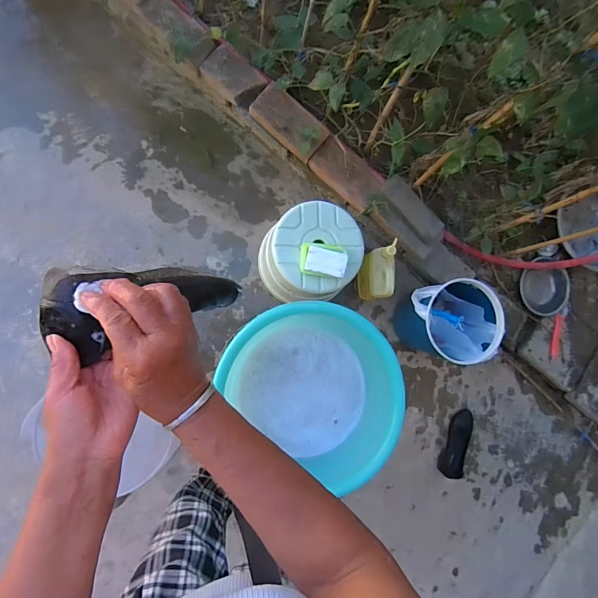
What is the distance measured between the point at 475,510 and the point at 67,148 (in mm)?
1791

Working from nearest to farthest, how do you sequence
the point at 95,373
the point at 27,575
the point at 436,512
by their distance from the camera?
the point at 27,575 → the point at 95,373 → the point at 436,512

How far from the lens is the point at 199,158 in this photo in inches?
47.12

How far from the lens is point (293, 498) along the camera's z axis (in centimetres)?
31.5

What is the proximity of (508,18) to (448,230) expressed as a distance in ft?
2.342

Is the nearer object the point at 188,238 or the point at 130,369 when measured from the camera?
the point at 130,369

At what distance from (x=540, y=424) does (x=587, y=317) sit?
428 millimetres

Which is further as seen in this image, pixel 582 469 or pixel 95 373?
pixel 582 469

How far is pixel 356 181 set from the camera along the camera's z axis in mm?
1127

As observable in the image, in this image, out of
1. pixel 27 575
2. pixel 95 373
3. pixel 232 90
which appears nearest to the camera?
pixel 27 575

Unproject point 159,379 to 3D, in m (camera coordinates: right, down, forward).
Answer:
(-0.113, 0.065, 0.296)

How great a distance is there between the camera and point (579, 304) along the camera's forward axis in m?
1.330

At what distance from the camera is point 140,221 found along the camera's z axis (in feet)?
3.787

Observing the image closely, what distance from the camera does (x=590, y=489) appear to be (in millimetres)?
1337

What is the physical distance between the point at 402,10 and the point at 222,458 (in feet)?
2.977

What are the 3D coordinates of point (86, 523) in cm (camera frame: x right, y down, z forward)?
(-17.2, 18.2, 29.6)

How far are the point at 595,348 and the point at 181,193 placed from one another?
153.9cm

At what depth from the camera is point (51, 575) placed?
272mm

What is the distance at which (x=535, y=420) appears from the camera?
4.302 feet

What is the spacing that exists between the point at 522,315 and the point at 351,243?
0.719 m

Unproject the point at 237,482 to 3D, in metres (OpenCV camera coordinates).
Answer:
(-0.053, 0.159, 0.317)

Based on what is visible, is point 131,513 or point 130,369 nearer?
point 130,369

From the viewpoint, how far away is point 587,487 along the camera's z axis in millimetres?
1337
